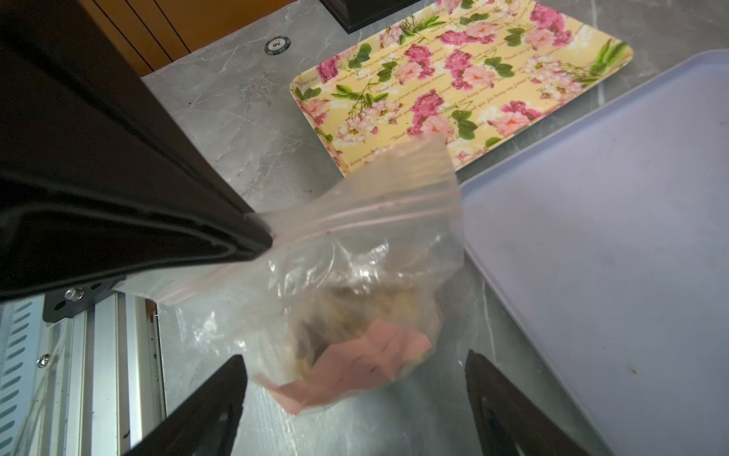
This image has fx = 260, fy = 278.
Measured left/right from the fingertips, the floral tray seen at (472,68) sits 12 cm to the right.
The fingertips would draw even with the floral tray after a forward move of 26 cm.
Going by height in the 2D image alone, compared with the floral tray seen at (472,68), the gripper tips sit lower.
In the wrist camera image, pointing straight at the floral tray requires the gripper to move up.
